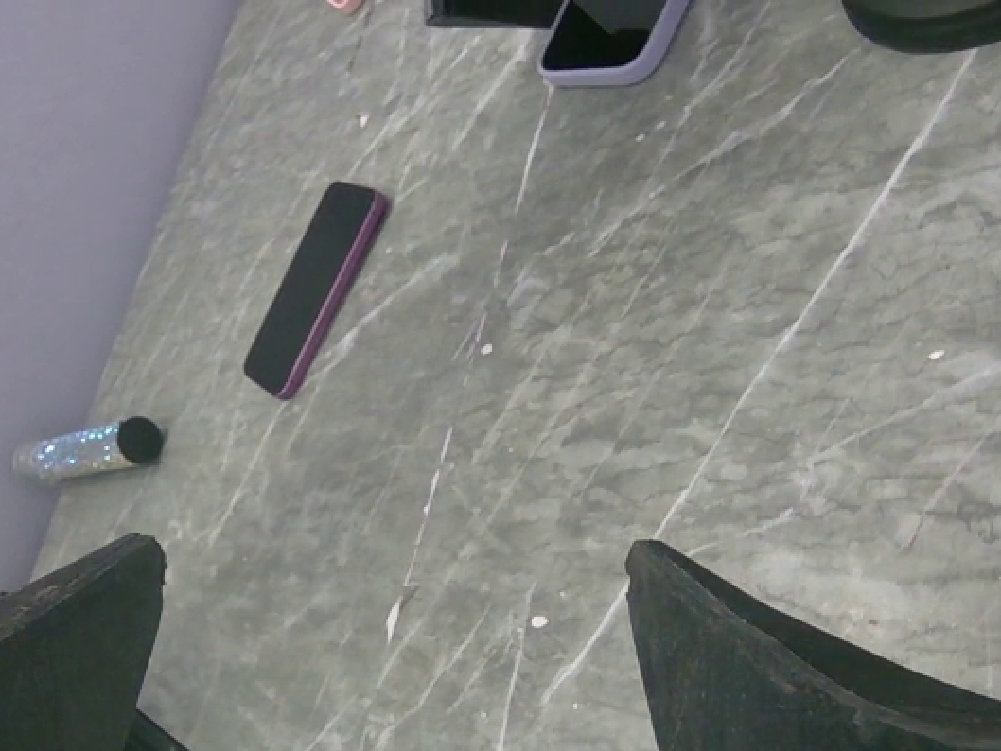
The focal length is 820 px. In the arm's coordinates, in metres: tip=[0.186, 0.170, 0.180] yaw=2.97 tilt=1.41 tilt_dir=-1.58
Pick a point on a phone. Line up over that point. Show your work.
Phone: pixel (354, 207)
Spot straight below the gripper: (795, 684)
Offset right in the image ~ -0.208 m
Offset up in the image ~ 0.325 m
Image right, in the arm's axes = (cos(yaw), sin(yaw)) = (cos(2.97), sin(2.97)) = (-0.985, 0.171)
Image up, in the arm's axes = (-sin(yaw), cos(yaw)) = (-0.171, -0.985)
Move = offset right * image right + offset up * image up = -0.208 * (-0.985, 0.171) + 0.325 * (-0.171, -0.985) = (0.149, -0.356) m
Goal = tip + move = (0.186, 0.170) + (0.149, -0.356) = (0.335, -0.186) m
Distance to move = sqrt(0.149**2 + (-0.356)**2) = 0.386 m
Already lined up (within 0.02 m)? 0.386 >= 0.02, so no
